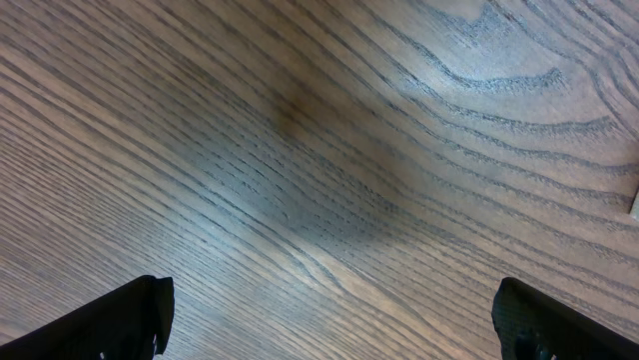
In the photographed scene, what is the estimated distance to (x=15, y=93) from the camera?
14.2cm

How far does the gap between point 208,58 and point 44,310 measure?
188 millimetres

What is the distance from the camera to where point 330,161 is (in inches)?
5.62

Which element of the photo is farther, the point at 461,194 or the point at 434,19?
the point at 461,194

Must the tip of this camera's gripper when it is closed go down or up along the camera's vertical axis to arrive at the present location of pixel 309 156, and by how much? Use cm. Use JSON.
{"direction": "up", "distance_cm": 4.4}

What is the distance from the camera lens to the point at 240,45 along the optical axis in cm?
12.7

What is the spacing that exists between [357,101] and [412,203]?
5.3cm

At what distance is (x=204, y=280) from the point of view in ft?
0.572

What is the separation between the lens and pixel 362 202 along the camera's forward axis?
5.87 inches

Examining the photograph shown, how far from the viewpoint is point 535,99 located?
0.126m

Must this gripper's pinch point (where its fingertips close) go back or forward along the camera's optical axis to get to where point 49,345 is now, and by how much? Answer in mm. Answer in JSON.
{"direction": "back", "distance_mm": 37}

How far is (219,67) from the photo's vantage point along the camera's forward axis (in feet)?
0.429

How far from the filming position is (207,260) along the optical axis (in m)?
0.169

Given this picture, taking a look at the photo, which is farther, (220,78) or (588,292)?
(588,292)

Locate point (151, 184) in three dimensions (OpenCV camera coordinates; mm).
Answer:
(-81, 2, 154)

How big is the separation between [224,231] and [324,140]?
0.226 feet

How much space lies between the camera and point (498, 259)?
156mm

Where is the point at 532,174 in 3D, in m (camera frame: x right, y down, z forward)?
(0.091, -0.003, 0.138)

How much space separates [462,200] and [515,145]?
0.103ft

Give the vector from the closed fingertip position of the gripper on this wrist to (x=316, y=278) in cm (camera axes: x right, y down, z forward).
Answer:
(-0.1, 1.7, 7.3)

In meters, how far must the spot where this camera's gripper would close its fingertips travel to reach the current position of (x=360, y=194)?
0.062

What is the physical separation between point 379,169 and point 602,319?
0.470ft

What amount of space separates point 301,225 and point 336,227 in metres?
0.017

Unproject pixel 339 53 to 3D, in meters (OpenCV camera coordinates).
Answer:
(0.007, -0.049, 0.125)

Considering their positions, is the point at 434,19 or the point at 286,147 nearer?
the point at 434,19
